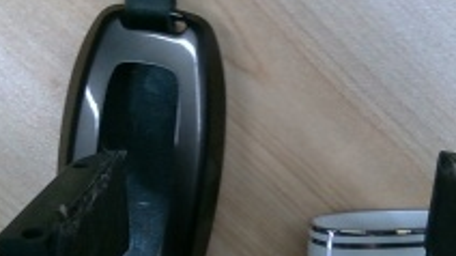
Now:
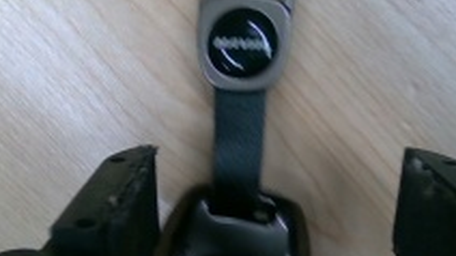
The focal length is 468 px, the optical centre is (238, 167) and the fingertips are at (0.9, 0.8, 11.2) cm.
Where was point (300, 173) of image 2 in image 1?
[214, 8]
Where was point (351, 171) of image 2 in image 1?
[265, 5]
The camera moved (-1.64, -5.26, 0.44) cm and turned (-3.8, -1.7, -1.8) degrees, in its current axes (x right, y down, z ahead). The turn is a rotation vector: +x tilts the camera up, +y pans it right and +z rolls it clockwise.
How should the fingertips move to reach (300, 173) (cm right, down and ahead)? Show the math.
Same point in image 1: (214, 8)
Lens distortion: small
Without the rotation = (214, 8) rotated by (3.8, 1.7, 1.8) degrees = (233, -28)
Parallax in y = -28 − 173 = -201 px
Pixels from centre = -28 − 167 = -195 px
Depth = (focal length × move down − pixels from centre × move ahead) / parallax = (468 × (-5.26) − (-195) × 0.44) / (-201) = (-2461.68 − (-85.8)) / (-201) = -2375.88 / (-201) = 11.8 cm
Right of the camera = (x − centre x) × depth / focal length = (300 − 238) × 11.8 / 468 = 1.6 cm
Down from the camera = (y − centre y) × depth / focal length = (173 − 167) × 11.8 / 468 = 0.2 cm
From the fingertips = (right, down, depth) − fingertips = (1.6, 0.2, 11.8) − (0.9, 0.8, 11.2) = (0.7, -0.6, 0.6) cm
Between the fingers? maybe
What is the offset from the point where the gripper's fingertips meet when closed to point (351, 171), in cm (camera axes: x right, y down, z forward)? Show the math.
Same point in image 1: (265, 5)
Lens distortion: small
Without the rotation = (265, 5) rotated by (3.8, 1.7, 1.8) degrees = (286, -30)
Parallax in y = -30 − 171 = -201 px
Pixels from centre = -30 − 167 = -197 px
Depth = (focal length × move down − pixels from centre × move ahead) / parallax = (468 × (-5.26) − (-197) × 0.44) / (-201) = (-2461.68 − (-86.68)) / (-201) = -2375 / (-201) = 11.8 cm
Right of the camera = (x − centre x) × depth / focal length = (351 − 238) × 11.8 / 468 = 2.8 cm
Down from the camera = (y − centre y) × depth / focal length = (171 − 167) × 11.8 / 468 = 0.1 cm
From the fingertips = (right, down, depth) − fingertips = (2.8, 0.1, 11.8) − (0.9, 0.8, 11.2) = (1.9, -0.7, 0.6) cm
Between the fingers? maybe
